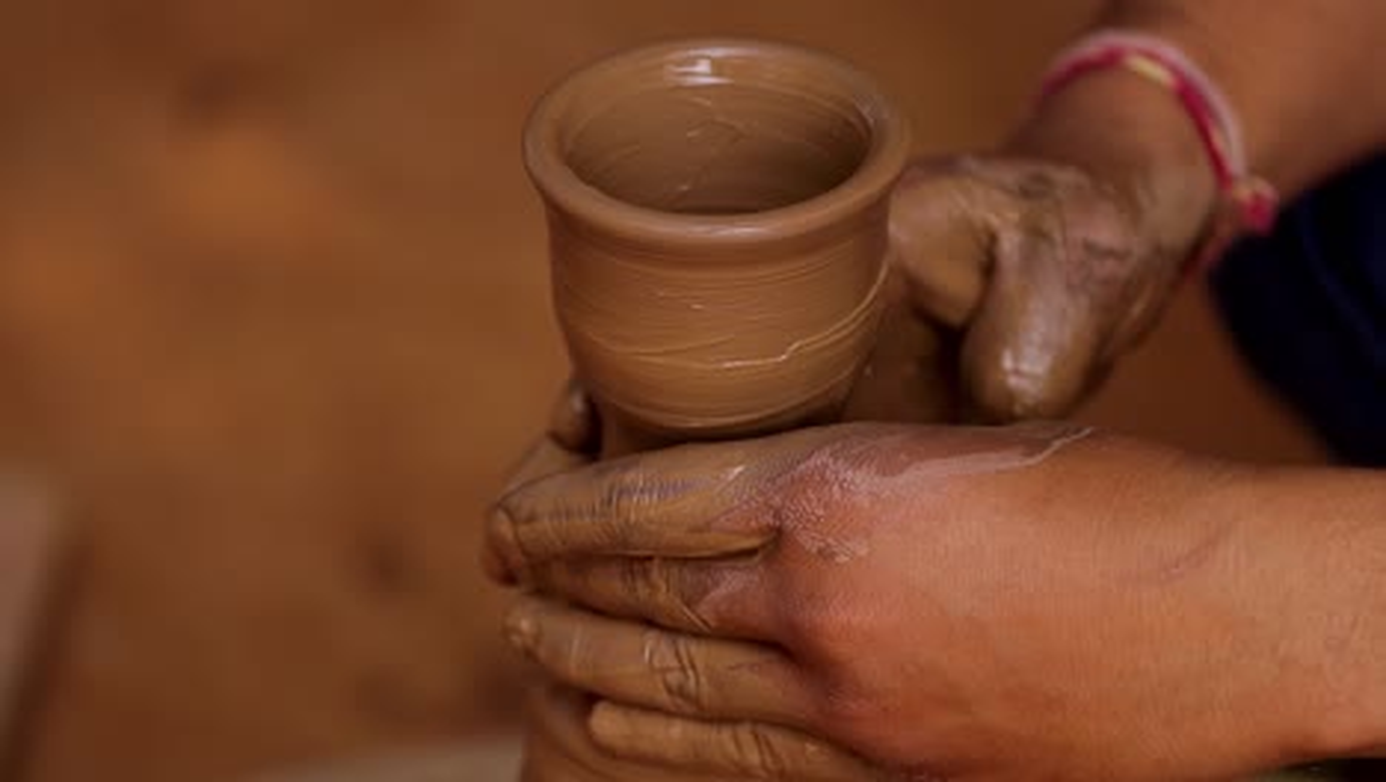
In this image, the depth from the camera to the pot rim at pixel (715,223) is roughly 57.4 centimeters.
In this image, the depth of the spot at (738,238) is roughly 57.3 centimeters.
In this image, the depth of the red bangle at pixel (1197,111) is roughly 74.8 centimeters.
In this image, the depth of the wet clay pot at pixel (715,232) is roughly 57.3 centimeters.
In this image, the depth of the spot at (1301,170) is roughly 78.2 centimeters.
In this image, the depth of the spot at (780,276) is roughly 58.7 centimeters.
